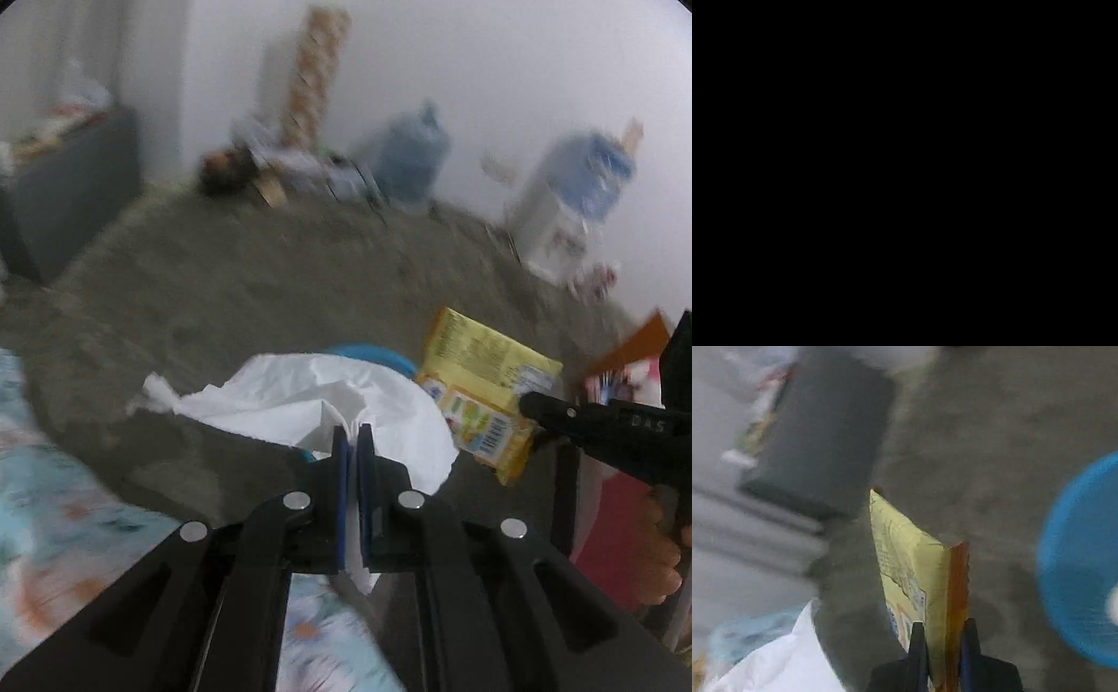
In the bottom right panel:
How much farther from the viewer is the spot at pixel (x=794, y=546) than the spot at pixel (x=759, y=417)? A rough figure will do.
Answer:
24 cm.
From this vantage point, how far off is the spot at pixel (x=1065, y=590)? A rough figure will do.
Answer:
37 cm.
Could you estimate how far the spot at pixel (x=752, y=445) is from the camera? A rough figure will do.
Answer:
107 cm.
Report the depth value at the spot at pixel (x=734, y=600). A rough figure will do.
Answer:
120 cm.
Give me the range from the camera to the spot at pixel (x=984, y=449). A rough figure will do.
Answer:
85 cm.
